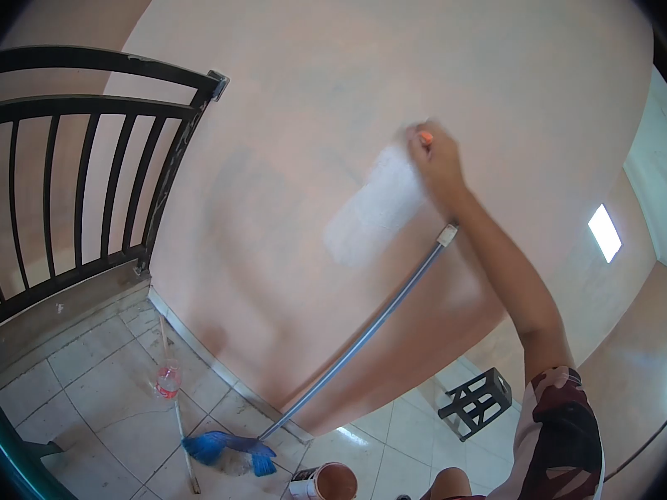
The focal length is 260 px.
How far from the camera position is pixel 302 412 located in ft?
2.499

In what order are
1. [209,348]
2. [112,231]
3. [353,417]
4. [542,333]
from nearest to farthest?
[542,333] < [112,231] < [353,417] < [209,348]

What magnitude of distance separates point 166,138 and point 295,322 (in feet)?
2.096

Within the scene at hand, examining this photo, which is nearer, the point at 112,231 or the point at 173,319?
the point at 112,231

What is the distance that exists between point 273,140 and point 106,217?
53.7 centimetres

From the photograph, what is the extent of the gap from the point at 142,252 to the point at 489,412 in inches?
89.53

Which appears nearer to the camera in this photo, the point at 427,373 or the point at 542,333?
the point at 542,333

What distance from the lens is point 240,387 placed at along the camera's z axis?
822 millimetres

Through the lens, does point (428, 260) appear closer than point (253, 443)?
Yes

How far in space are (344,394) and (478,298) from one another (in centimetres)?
47.6

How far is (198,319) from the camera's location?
795 millimetres

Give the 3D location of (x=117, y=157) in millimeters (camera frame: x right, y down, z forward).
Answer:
(-542, -234, 440)

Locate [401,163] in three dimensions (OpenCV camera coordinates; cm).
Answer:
(13.8, -17.4, 48.5)

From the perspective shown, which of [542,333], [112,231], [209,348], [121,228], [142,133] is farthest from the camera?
[209,348]

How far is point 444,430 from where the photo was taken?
126.8 cm

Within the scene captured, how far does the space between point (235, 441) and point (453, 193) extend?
90.8 cm

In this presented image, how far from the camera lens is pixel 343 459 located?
830mm

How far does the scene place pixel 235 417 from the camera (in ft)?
2.502

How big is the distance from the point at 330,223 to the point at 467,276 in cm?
32.0

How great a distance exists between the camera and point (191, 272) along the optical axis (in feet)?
2.456

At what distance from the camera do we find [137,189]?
57.4 cm

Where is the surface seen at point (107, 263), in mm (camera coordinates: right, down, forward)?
(-732, 40, 591)

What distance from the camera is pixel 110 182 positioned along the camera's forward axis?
470 millimetres
